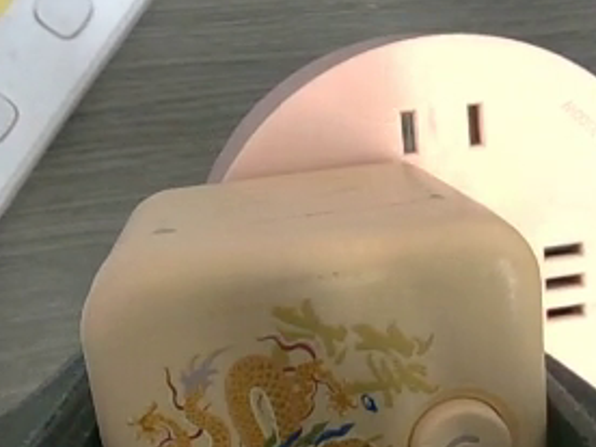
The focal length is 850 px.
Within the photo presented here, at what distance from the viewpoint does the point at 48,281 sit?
30.6 cm

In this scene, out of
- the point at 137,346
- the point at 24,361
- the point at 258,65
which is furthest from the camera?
the point at 258,65

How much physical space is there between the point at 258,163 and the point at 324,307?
0.062m

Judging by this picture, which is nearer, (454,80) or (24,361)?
(454,80)

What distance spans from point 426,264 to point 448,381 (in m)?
0.015

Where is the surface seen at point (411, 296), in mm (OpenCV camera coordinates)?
(13, 9, 98)

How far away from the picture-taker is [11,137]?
0.907 feet

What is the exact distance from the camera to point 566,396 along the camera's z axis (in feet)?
0.363

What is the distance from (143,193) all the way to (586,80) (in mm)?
193

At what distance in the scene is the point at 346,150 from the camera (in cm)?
15.5

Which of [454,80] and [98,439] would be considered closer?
[98,439]

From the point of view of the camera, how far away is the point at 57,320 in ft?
1.004

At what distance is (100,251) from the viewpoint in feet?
1.020

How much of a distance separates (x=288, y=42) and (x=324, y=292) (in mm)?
249

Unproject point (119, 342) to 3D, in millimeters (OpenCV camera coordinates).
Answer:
(-20, 13, 97)

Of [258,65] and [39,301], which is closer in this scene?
[39,301]

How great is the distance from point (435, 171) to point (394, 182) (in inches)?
1.29

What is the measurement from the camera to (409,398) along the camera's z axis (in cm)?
10.0

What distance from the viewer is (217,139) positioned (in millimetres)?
324

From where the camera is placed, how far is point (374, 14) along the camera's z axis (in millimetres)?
343

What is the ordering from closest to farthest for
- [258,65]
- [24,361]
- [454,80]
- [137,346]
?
[137,346], [454,80], [24,361], [258,65]

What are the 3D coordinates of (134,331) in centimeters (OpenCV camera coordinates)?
(-1.8, 1.2, 9.6)
